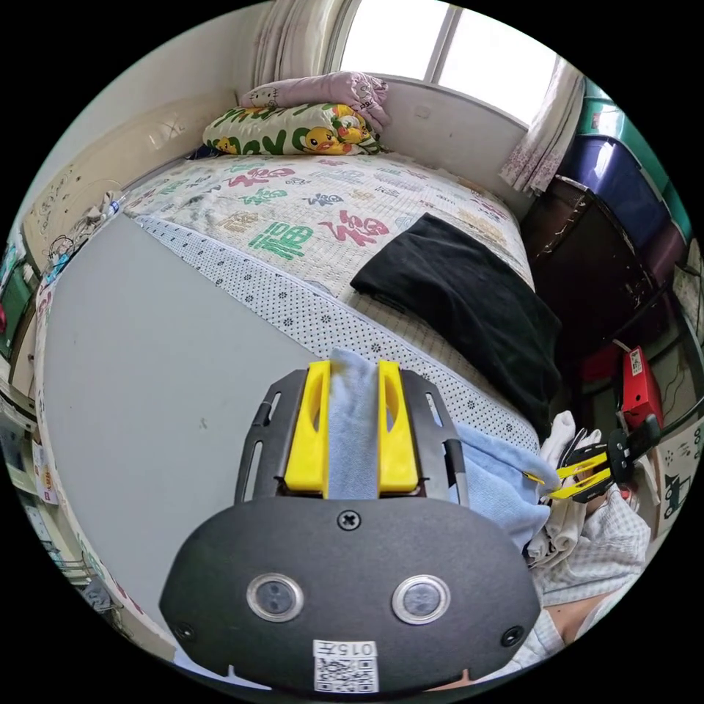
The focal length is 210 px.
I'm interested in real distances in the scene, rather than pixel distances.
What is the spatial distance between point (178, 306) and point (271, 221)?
31.2 centimetres

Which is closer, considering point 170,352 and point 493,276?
point 170,352

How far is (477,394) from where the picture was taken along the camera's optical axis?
290 millimetres

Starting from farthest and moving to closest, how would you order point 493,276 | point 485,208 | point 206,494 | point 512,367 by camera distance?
1. point 485,208
2. point 493,276
3. point 512,367
4. point 206,494

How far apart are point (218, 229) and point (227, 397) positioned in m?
0.458

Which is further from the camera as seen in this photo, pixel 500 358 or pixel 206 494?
pixel 500 358

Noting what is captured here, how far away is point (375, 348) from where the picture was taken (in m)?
0.293

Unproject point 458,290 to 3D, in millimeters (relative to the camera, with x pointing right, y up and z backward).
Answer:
(204, 133, -358)

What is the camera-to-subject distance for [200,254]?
33.8 centimetres

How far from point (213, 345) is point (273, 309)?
0.349 feet

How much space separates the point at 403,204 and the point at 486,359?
0.581m

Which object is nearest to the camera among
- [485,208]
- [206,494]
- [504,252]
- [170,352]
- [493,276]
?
[206,494]

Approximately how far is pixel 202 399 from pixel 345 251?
0.369 m

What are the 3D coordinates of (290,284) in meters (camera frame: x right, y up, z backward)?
(-0.106, 0.126, -0.324)

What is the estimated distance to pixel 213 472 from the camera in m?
0.177

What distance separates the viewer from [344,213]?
47.5cm

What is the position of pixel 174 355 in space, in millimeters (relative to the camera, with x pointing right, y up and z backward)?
(-253, 6, -225)

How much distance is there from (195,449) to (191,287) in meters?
0.282

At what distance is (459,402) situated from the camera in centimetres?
27.7

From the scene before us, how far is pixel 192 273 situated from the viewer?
30.8 centimetres

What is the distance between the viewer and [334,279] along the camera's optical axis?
0.355 metres

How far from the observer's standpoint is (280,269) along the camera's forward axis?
1.146 ft
